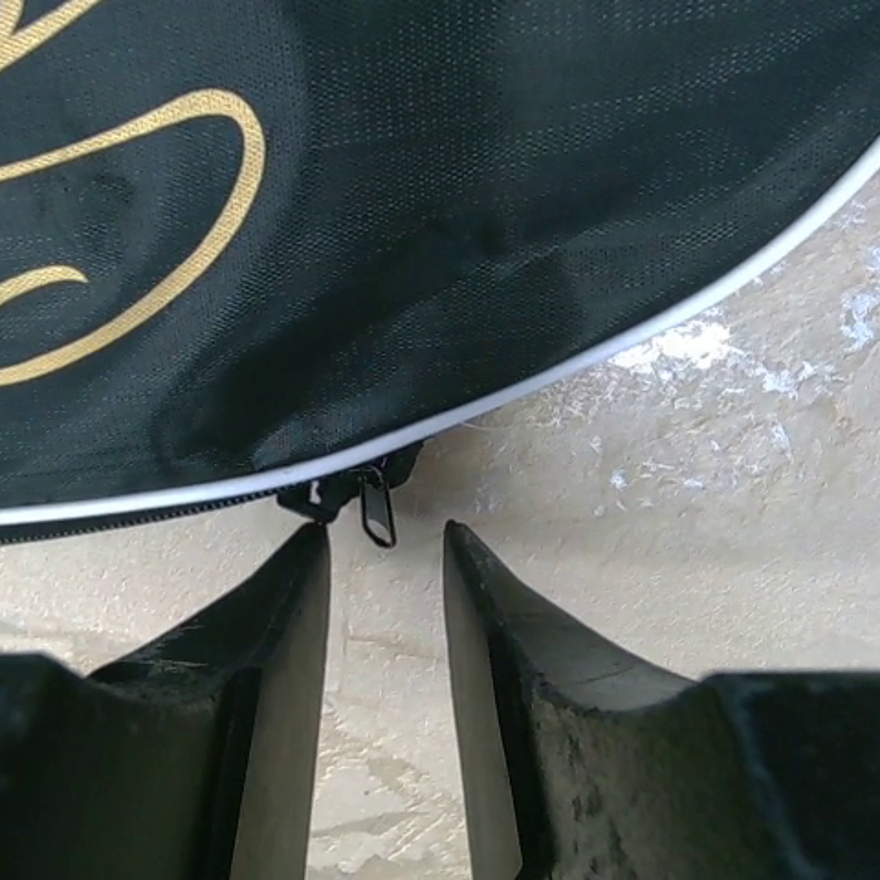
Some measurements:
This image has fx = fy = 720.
Please say distance from gripper finger tip until the black cover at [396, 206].
Answer:
0.07 m
